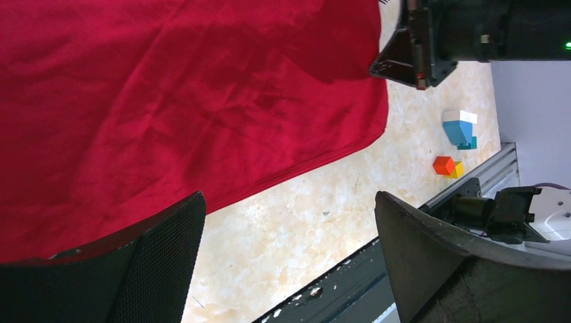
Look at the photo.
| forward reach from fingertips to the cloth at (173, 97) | 15 cm |
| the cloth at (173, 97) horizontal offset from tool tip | 12 cm to the left |
